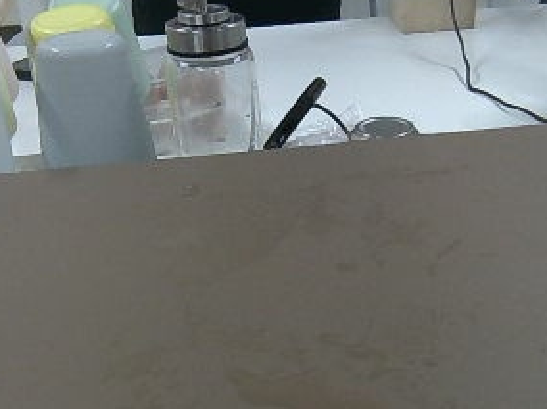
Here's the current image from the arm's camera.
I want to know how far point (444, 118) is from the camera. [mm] 871 mm
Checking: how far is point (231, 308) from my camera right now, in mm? 386 mm
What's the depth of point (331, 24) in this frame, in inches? 47.5 in
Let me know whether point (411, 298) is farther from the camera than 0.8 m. No
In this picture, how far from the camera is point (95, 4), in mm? 660 mm
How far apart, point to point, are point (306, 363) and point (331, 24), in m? 0.914 m
